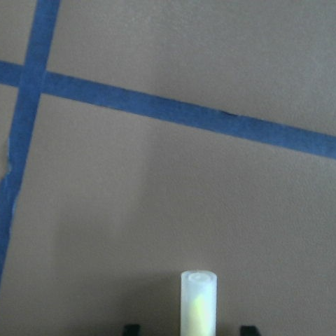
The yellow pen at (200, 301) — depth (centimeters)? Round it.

14 centimeters

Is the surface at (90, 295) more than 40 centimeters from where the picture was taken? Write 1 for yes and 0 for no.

0

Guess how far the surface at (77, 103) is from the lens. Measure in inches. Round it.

6 inches

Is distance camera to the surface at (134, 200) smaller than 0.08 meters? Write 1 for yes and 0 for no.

0

